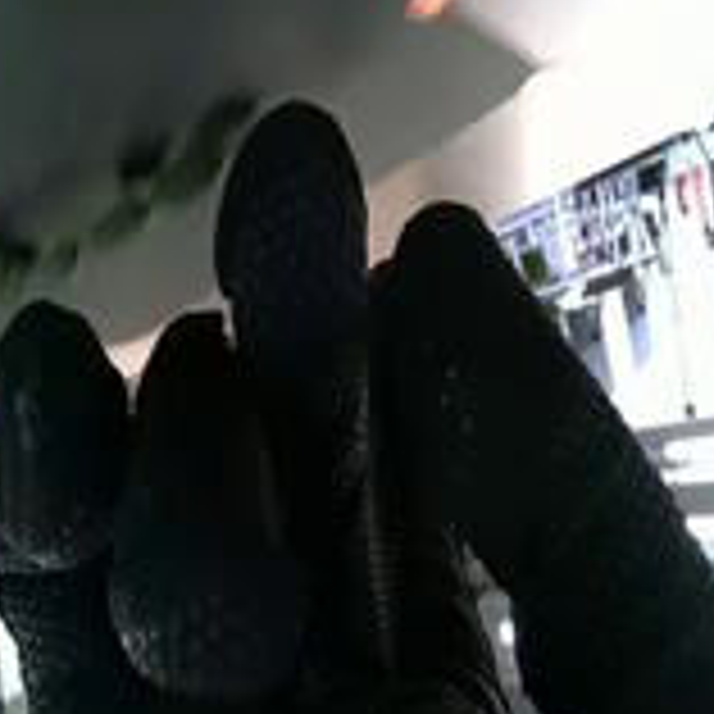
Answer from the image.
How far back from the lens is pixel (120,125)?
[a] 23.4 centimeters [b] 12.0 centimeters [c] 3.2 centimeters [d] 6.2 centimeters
b
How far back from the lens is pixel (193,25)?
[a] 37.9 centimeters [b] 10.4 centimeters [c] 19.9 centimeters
b
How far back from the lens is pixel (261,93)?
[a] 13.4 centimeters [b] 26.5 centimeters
a
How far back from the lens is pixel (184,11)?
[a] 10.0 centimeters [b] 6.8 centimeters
a
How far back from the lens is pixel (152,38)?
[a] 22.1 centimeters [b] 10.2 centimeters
b
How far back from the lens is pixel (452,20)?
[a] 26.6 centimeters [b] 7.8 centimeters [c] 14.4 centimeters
c
